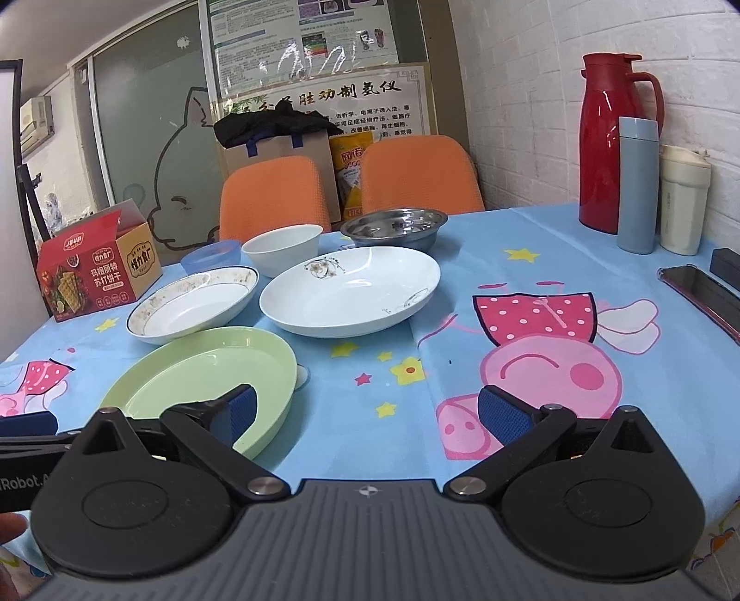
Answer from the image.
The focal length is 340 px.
* **the spot at (368,283) depth value (mm):** 381
* **spatial distance the spot at (328,273) to the grey-blue flask at (638,185) (mm):** 413
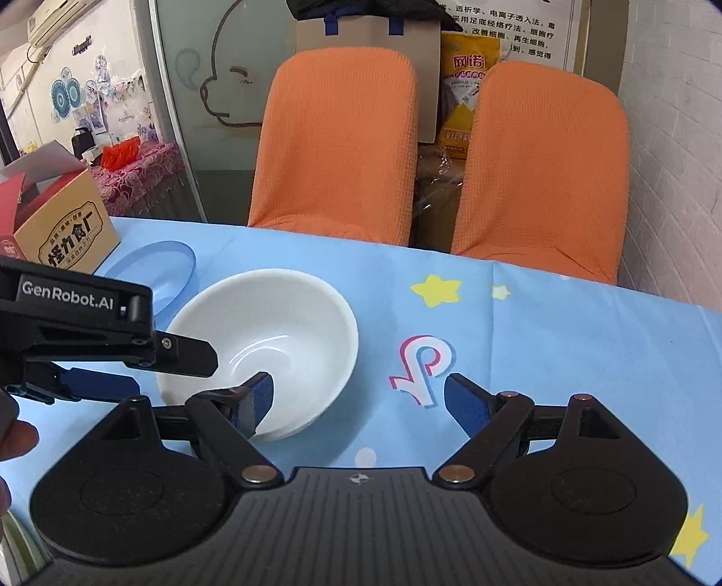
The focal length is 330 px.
* **the white bowl at (280,334) depth value (mm):** 217
* **spatial distance the blue bowl at (154,266) to the white bowl at (280,334) (mm):** 149
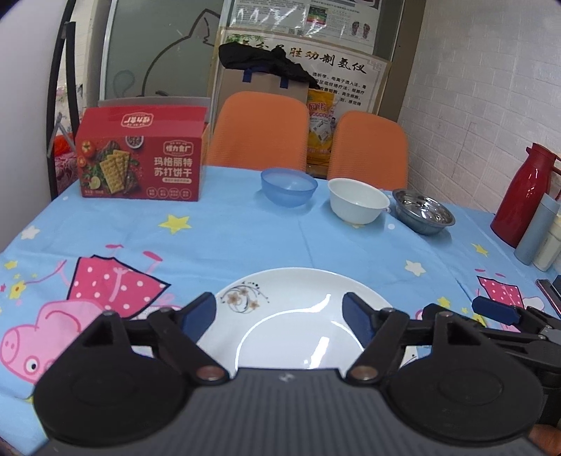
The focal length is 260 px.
* **the red cracker box at (140,158) depth value (mm):** 339
* **spatial distance the white floral plate at (291,316) to the red cracker box at (140,158) (mm):** 315
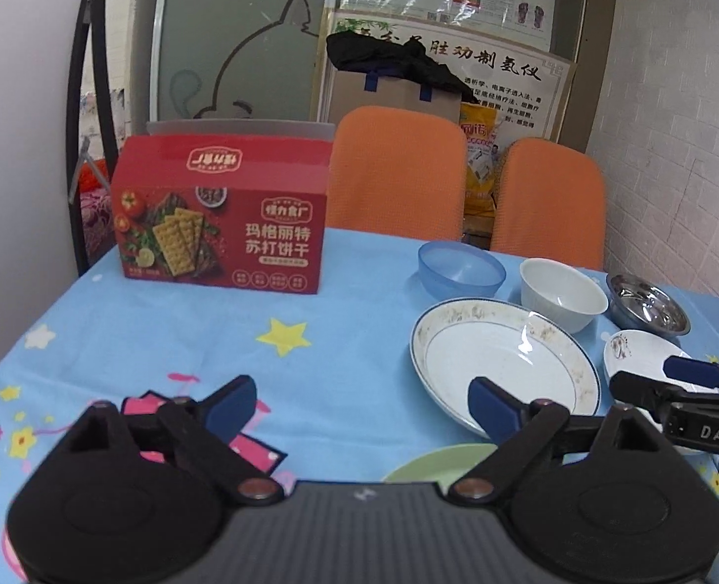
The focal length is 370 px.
* **the blue cartoon tablecloth at (345,348) depth value (mm):** 312
* **spatial distance the blue cartoon tablecloth at (345,348) to the green plate at (435,465) (mm):** 141
